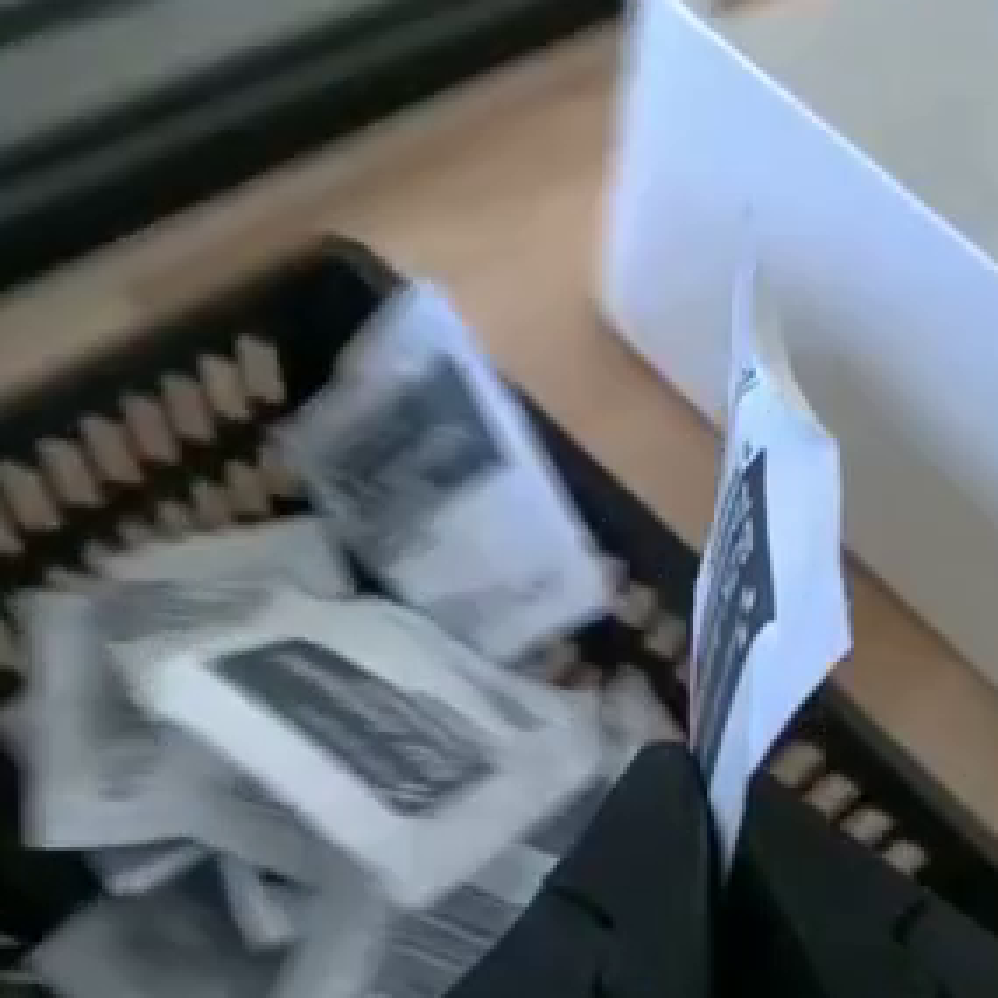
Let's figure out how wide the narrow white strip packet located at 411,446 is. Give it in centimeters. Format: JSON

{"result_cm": 5.6}

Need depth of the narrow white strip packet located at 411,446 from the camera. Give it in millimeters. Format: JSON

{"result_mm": 181}

